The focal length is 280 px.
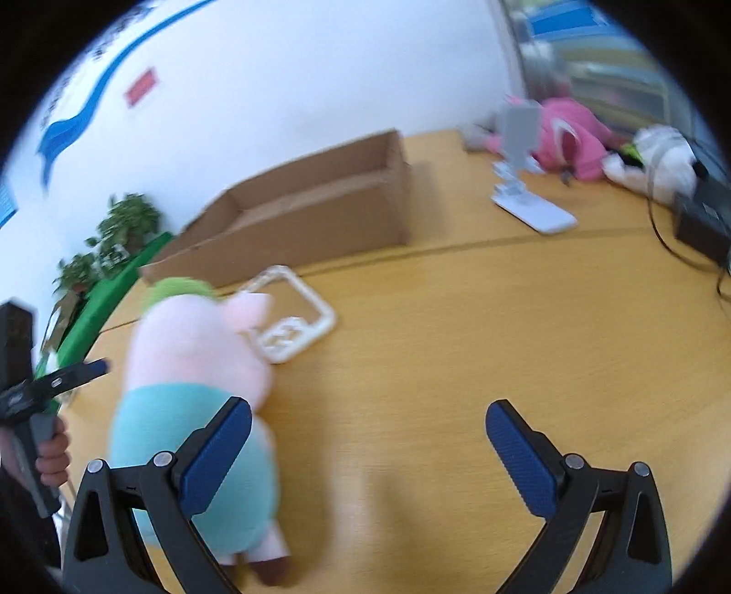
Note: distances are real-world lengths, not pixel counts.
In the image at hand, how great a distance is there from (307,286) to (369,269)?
7.0cm

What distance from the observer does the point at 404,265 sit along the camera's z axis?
0.28m

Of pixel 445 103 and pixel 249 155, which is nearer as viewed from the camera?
pixel 445 103

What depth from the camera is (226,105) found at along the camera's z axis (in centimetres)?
71.3

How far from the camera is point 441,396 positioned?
171mm

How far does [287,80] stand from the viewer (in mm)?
661

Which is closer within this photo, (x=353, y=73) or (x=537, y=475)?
(x=537, y=475)

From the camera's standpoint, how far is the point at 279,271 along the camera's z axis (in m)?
0.33

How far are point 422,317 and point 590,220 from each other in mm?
256

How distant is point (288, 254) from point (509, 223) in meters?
0.26

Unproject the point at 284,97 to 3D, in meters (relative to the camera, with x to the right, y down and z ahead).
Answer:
(-0.277, -0.737, 0.708)

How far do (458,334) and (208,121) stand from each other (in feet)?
3.78

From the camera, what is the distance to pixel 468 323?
206 mm

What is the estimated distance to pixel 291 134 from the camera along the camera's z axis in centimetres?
80.9

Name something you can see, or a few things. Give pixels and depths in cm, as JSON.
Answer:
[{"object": "white folding stand", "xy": [532, 208], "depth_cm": 27.8}]

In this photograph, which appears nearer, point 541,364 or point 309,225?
point 541,364

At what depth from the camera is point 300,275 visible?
32.7 centimetres

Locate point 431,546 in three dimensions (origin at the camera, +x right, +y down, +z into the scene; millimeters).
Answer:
(33, 118, 106)
